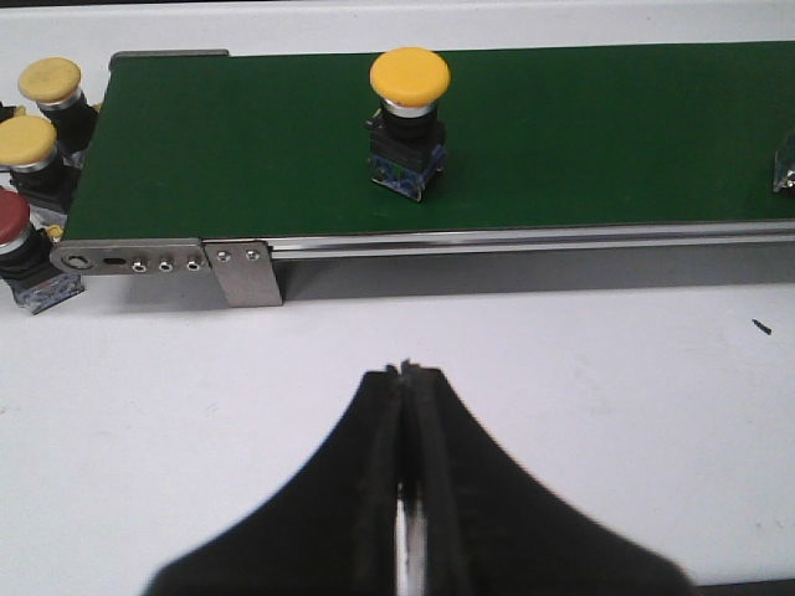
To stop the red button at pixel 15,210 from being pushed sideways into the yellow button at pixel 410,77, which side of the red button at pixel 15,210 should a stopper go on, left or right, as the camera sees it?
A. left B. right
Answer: B
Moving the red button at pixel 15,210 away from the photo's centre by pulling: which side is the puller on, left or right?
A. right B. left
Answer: B
